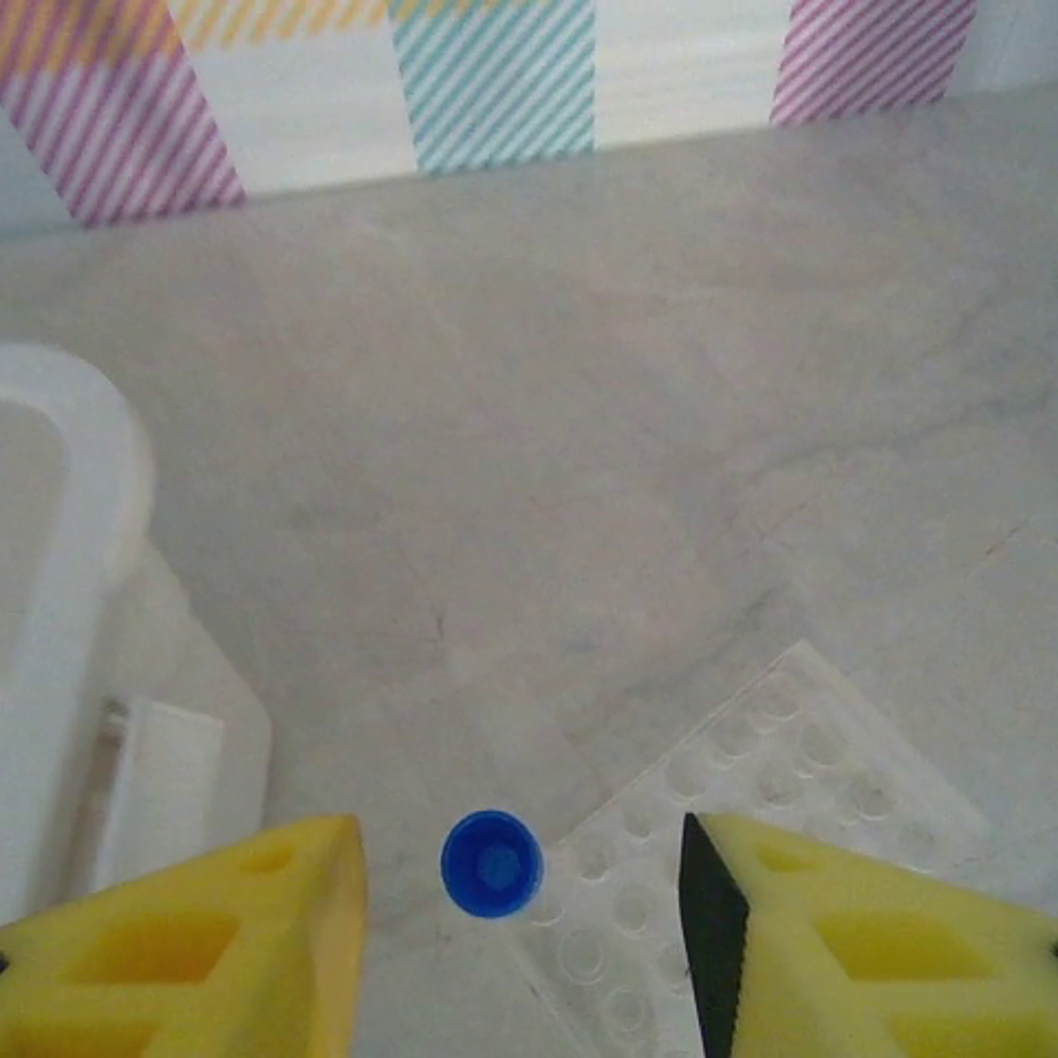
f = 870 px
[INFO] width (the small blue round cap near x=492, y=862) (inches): 0.6
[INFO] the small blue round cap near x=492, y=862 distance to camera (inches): 5.2
